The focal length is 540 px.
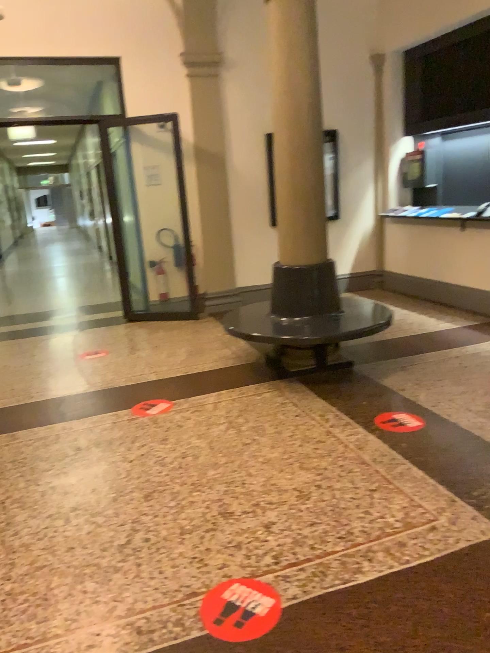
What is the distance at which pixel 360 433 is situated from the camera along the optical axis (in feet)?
10.5

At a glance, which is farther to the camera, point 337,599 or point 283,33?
point 283,33

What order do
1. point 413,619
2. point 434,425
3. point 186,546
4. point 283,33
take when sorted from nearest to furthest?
point 413,619 < point 186,546 < point 434,425 < point 283,33

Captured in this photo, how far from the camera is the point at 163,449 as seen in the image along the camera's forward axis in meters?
3.18

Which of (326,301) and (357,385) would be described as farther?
(326,301)

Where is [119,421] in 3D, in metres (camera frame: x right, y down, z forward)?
(-0.83, 0.68, 3.62)

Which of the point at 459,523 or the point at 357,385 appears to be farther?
the point at 357,385

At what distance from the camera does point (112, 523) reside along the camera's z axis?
2.47 m

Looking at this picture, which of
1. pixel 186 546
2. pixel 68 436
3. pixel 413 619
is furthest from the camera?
pixel 68 436

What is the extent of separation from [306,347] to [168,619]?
252 centimetres

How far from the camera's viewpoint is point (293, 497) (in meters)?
2.59

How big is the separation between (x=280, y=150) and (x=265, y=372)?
1.70m

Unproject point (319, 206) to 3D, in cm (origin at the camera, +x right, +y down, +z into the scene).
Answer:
(58, -86, 414)

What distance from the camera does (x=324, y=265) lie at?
13.9ft

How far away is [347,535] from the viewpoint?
7.49 ft

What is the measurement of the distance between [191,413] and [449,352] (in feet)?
7.45

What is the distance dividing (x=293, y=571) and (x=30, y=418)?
2364mm

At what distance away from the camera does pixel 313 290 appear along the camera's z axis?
4.18 m

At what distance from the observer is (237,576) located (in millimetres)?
2092

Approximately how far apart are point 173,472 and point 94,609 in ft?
3.21

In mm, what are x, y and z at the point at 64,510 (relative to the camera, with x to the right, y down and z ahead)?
(-867, 919, 2605)

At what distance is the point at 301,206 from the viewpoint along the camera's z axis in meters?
4.08

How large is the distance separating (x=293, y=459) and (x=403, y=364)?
5.62 ft
